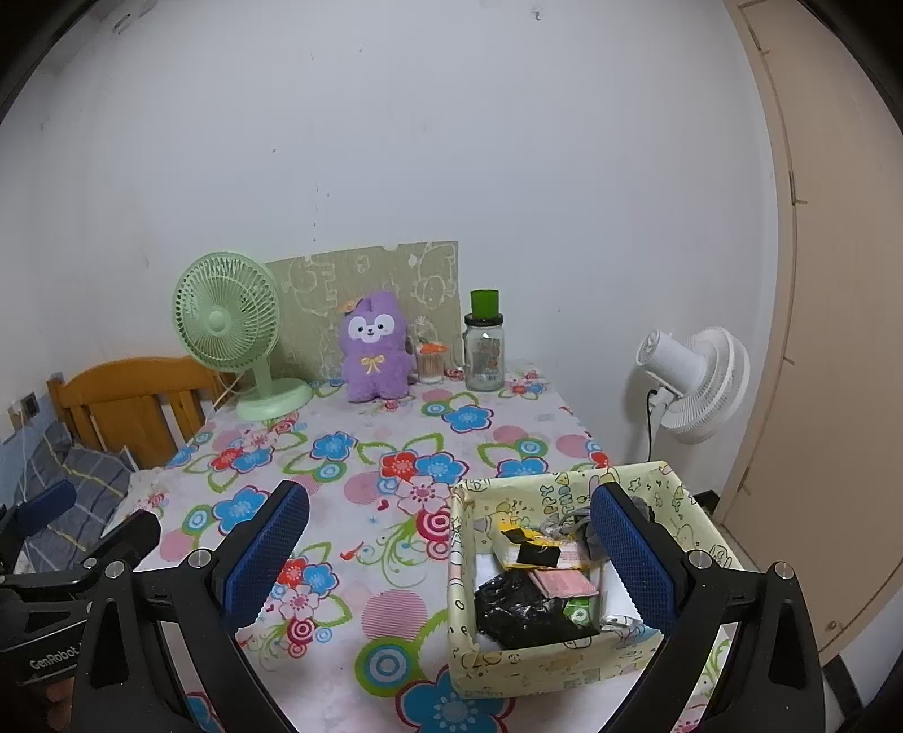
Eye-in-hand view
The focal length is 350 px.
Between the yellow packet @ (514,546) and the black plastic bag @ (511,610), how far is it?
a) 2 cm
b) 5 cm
b
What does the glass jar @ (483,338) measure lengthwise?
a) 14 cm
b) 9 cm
a
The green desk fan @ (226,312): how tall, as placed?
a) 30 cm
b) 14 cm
a
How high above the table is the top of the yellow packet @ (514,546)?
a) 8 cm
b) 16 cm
a
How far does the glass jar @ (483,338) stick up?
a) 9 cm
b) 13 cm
b
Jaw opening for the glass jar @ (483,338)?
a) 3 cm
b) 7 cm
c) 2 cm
b
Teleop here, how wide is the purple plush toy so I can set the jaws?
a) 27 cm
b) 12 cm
b
